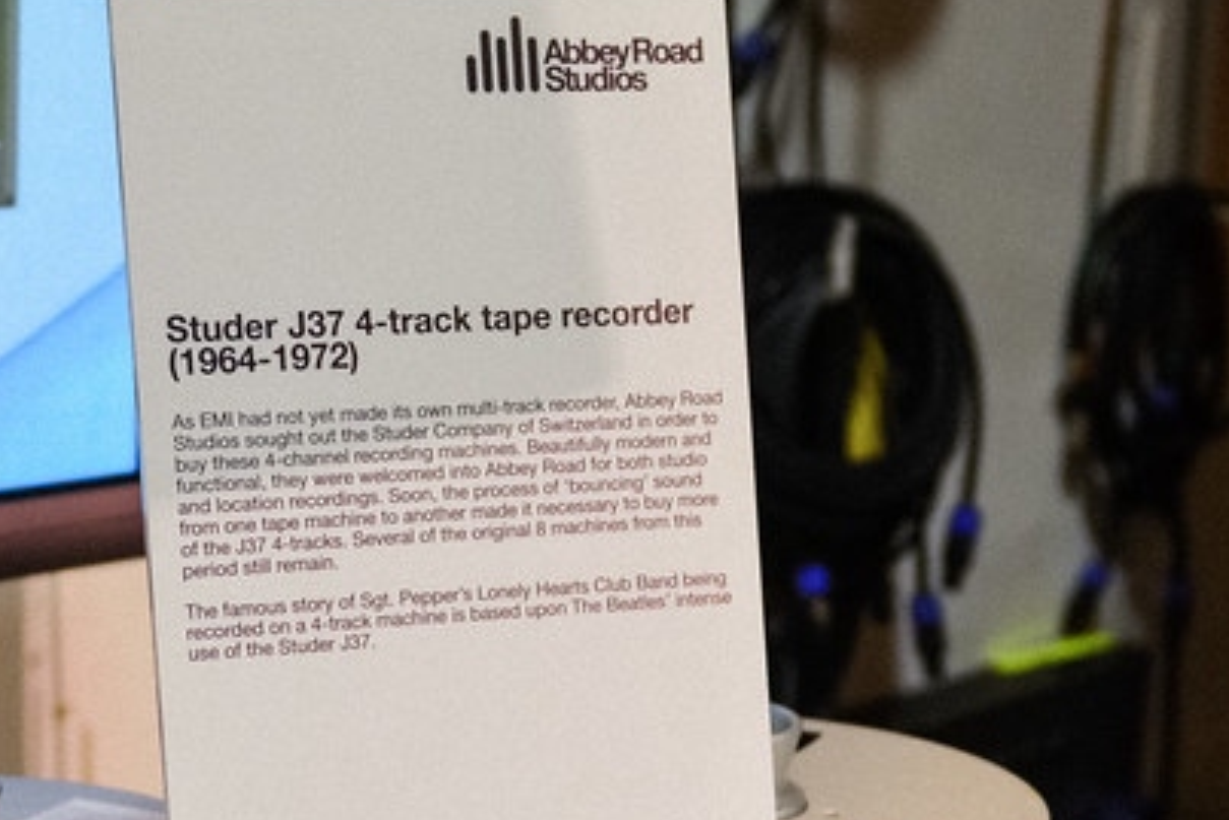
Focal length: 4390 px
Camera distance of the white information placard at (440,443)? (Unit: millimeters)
1359 millimeters.
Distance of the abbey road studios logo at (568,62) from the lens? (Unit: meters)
1.367 meters.
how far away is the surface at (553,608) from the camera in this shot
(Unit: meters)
1.378 meters.
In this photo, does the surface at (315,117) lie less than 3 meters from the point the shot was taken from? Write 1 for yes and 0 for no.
1
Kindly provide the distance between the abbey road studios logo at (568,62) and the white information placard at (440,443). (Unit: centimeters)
12.7 centimeters.
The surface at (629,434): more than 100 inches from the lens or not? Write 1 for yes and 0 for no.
0
